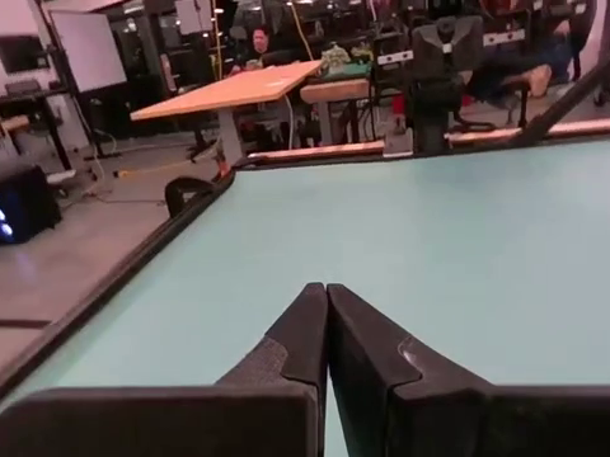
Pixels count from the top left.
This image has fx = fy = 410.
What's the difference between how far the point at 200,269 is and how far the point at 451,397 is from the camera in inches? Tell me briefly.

That's about 18.6 inches.

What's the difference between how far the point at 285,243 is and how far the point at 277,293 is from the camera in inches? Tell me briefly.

That's about 3.9 inches.

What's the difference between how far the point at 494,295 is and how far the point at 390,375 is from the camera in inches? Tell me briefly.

That's about 13.0 inches.

